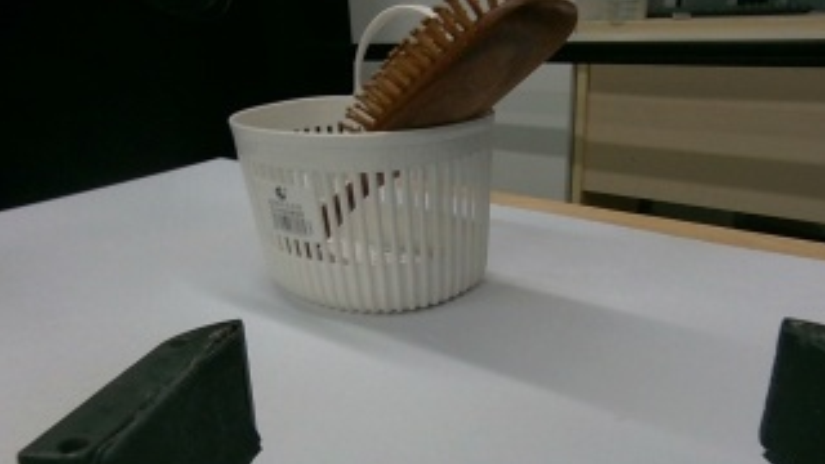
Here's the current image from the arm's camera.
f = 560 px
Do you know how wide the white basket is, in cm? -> 13.2
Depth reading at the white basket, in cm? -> 28.2
